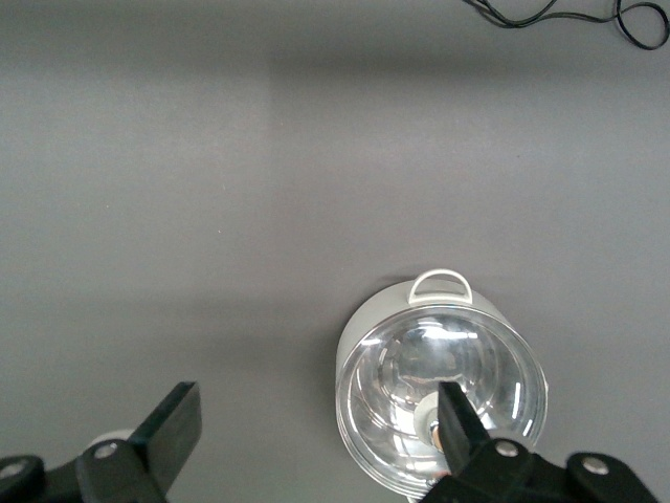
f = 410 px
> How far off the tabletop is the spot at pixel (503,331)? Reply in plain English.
It's 5.1 inches up.
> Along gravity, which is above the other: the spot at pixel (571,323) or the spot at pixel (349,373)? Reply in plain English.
The spot at pixel (349,373) is higher.
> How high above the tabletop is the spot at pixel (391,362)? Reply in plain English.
It's 1.1 inches up.
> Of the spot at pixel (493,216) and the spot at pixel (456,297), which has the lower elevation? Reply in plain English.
It's the spot at pixel (493,216).
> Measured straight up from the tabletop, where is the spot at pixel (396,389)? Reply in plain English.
It's 1.2 inches up.
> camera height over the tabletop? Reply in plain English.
It's 22.1 inches up.
